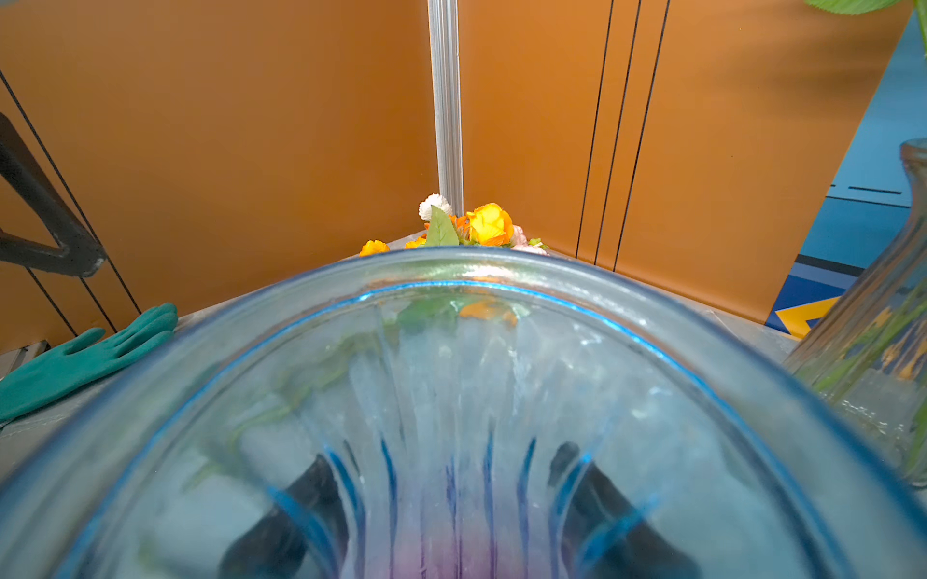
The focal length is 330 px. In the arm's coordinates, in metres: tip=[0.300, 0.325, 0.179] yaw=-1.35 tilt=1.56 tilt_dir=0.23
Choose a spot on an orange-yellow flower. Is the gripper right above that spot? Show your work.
Orange-yellow flower: at (490, 222)
Where the gripper would land: (455, 467)
Gap right in the image ≈ 0.044 m
Gap up in the image ≈ 0.385 m
Image right, in the arm's axes = (cos(yaw), sin(yaw)) = (cos(-1.35), sin(-1.35)) = (0.219, -0.976)
Image up, in the arm's axes = (-sin(yaw), cos(yaw)) = (0.976, 0.219)
Move = gap right × image right + gap up × image up = 0.044 × (0.219, -0.976) + 0.385 × (0.976, 0.219) = (0.385, 0.041) m
New position = tip + move = (0.300, 0.325) + (0.385, 0.041) = (0.685, 0.366) m
Length of the move = √(0.385² + 0.041²) = 0.387 m
Lined up (within 0.02 m)? 0.387 ≥ 0.02, so no
